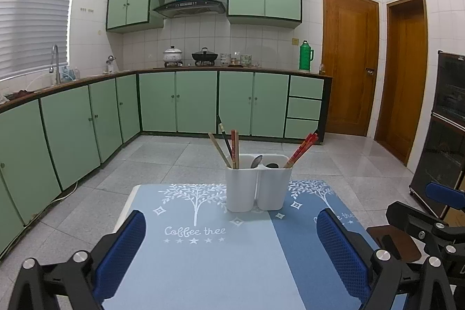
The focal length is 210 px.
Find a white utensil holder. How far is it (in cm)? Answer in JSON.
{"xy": [272, 182], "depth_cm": 46.3}
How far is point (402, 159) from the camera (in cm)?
192.9
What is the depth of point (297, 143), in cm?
229.9
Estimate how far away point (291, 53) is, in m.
2.404
